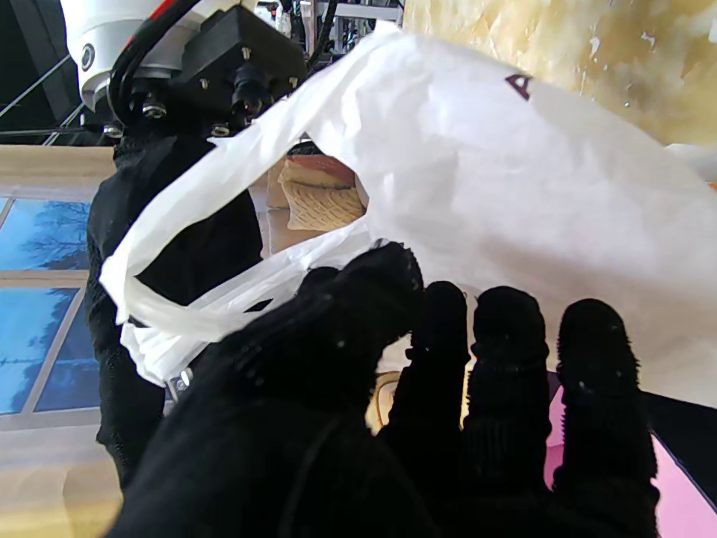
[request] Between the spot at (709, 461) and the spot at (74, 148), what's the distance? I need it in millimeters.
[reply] 1307
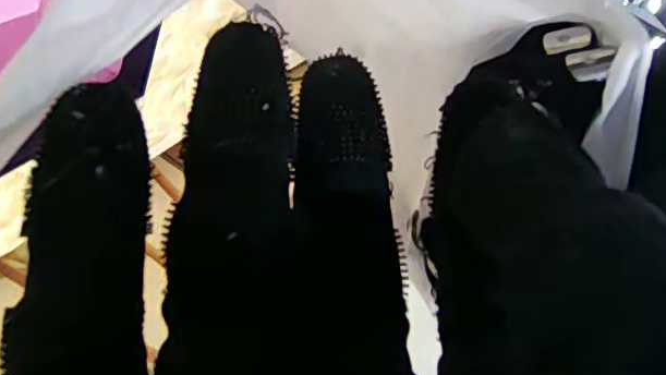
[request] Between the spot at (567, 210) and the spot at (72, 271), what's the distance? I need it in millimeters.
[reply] 70
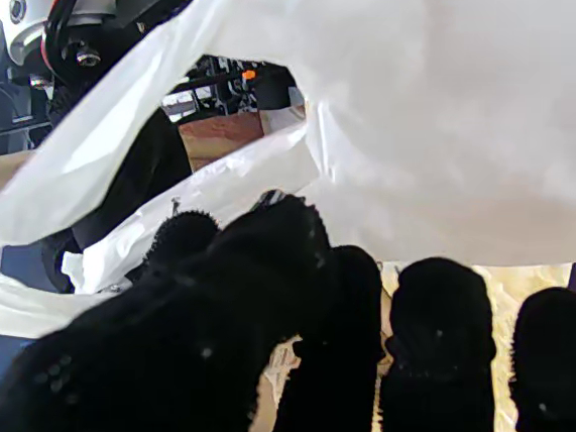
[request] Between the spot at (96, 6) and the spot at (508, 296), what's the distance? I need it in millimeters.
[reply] 357
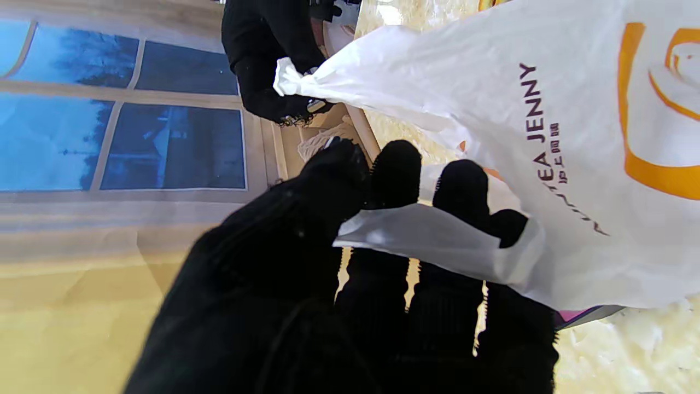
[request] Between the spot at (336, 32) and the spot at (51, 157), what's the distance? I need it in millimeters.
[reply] 873
